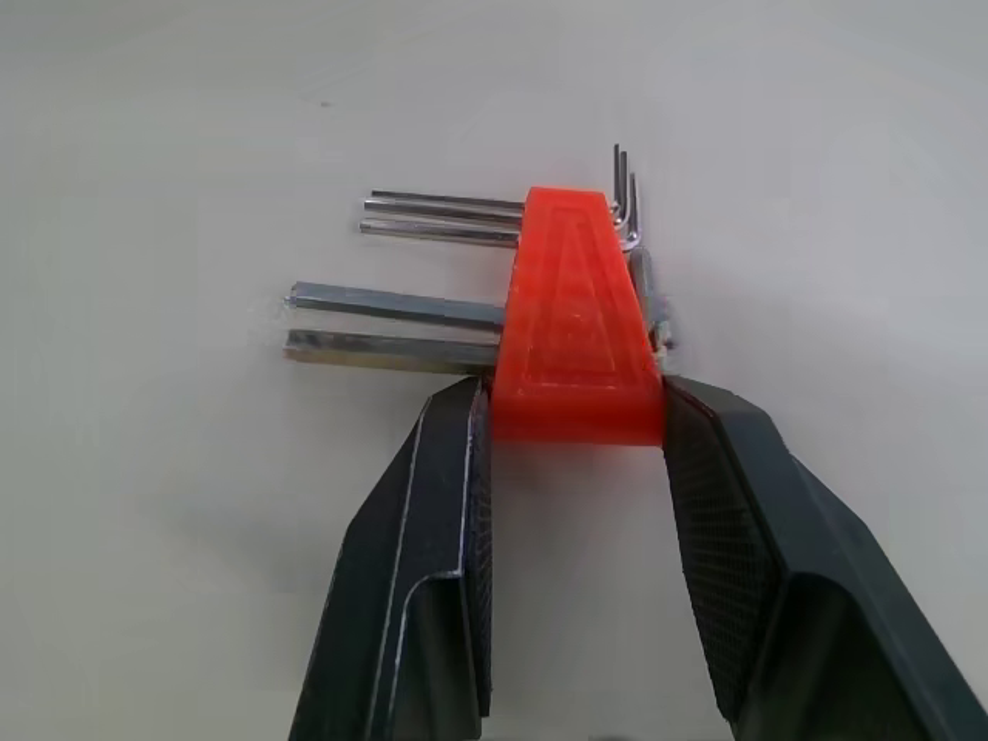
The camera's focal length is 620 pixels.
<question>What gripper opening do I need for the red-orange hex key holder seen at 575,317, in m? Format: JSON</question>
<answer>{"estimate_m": 0.022}</answer>
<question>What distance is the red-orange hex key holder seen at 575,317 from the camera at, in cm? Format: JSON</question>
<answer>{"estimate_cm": 9.8}</answer>
